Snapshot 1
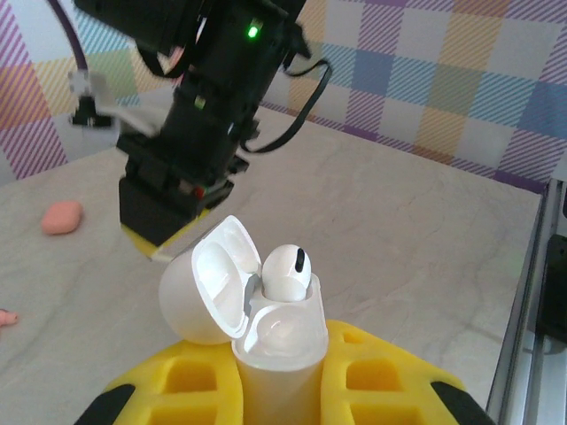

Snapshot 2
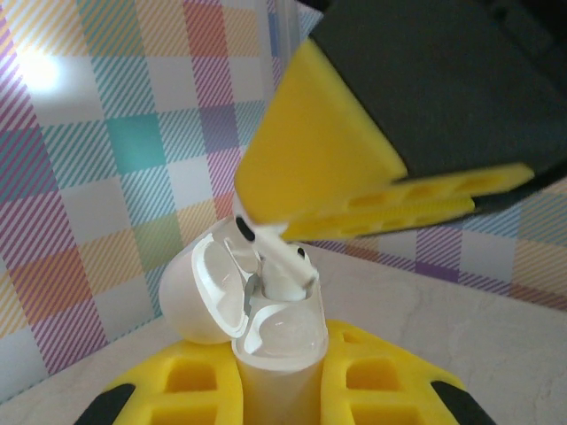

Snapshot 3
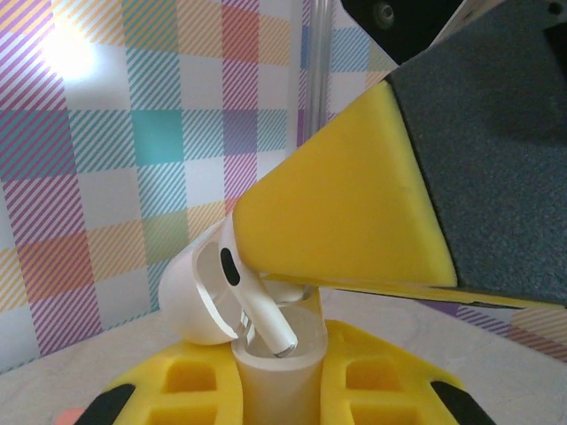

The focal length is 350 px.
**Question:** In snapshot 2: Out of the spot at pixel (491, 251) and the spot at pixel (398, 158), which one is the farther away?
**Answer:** Of the spot at pixel (491, 251) and the spot at pixel (398, 158), the more remote from the camera is the spot at pixel (491, 251).

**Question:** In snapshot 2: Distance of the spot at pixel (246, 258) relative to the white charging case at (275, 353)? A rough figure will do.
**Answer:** The actual distance between the white charging case at (275, 353) and the spot at pixel (246, 258) is close to 0.03 metres.

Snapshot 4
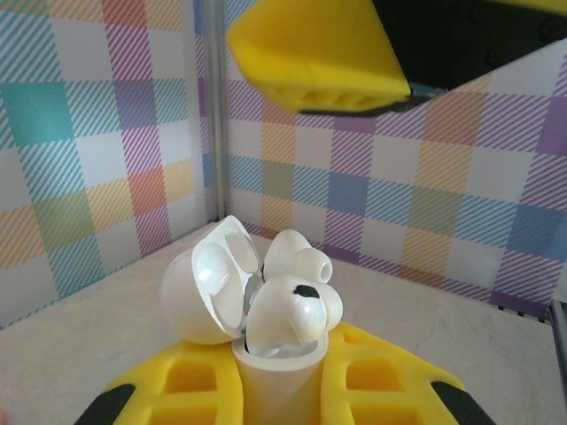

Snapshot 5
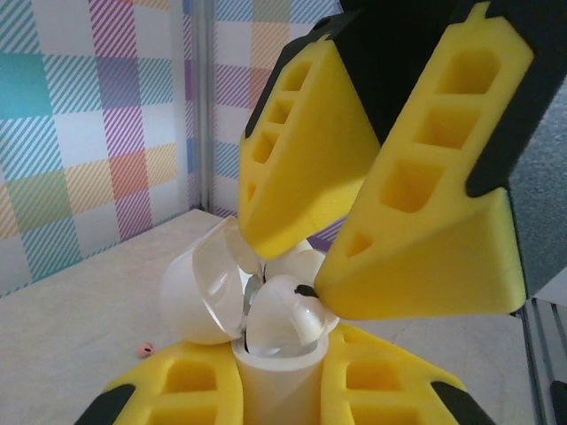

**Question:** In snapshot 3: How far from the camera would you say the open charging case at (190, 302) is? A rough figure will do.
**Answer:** The distance between the camera and the open charging case at (190, 302) comes out to 0.06 metres.

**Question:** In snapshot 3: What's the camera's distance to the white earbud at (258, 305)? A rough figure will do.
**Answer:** The white earbud at (258, 305) has a depth from the camera of 0.07 metres.

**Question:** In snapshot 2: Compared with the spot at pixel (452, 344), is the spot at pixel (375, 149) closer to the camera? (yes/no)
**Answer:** yes

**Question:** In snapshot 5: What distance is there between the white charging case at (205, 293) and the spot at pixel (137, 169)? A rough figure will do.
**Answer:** The actual distance between the white charging case at (205, 293) and the spot at pixel (137, 169) is close to 0.72 metres.

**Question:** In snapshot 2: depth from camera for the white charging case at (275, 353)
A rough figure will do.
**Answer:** From the lens, the white charging case at (275, 353) is about 0.07 metres away.

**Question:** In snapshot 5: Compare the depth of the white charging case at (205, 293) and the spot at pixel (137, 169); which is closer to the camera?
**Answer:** Of the white charging case at (205, 293) and the spot at pixel (137, 169), the one in front from the camera's view is the white charging case at (205, 293).

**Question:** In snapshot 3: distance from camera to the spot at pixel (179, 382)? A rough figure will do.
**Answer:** Measured from the camera, the spot at pixel (179, 382) is 0.07 metres away.

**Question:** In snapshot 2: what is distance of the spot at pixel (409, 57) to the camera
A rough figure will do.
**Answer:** The distance between the lens and the spot at pixel (409, 57) is 0.06 metres.

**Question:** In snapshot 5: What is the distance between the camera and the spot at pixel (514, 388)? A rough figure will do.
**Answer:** The camera sees the spot at pixel (514, 388) at a depth of 0.44 metres.

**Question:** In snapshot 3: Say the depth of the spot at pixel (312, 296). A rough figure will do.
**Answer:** The spot at pixel (312, 296) appears at a camera distance of 0.08 metres.

